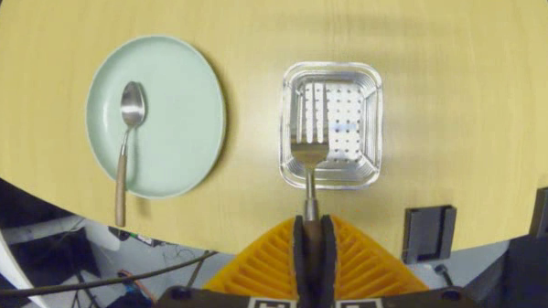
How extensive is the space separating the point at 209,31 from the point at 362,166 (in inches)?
9.93

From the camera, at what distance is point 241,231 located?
34.9cm

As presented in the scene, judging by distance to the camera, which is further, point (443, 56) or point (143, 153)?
point (143, 153)

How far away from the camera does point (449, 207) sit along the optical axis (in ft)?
0.926

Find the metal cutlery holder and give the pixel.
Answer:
(331, 124)

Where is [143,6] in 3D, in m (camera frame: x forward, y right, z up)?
(0.332, -0.194, 0.218)

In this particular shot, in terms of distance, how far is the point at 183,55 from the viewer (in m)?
0.312

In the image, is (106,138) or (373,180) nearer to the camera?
(373,180)

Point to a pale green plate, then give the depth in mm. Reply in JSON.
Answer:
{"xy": [157, 115], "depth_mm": 340}

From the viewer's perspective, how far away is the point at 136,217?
1.238 ft

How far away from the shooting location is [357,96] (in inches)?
11.52

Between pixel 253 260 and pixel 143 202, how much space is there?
31.4cm

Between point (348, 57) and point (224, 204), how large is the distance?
243 millimetres

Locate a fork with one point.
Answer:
(309, 153)

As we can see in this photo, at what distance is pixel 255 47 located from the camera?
0.315 m

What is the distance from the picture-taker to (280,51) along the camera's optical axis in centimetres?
31.1

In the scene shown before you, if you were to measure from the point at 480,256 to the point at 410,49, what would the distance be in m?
1.249

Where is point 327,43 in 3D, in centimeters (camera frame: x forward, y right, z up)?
(30.0, 5.8, 13.9)

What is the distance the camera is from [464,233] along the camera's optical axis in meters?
0.296
